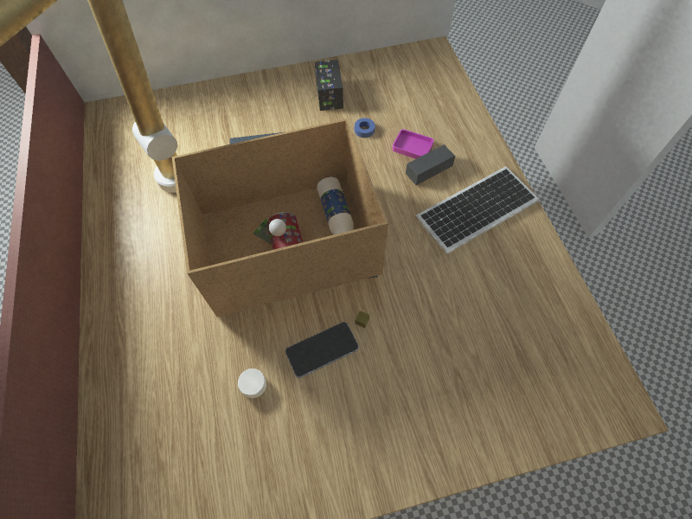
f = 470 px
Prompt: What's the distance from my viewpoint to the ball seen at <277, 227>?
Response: 106 centimeters.

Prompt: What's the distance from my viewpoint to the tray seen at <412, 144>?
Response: 132 centimeters.

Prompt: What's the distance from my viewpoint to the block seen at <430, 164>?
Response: 123 centimeters.

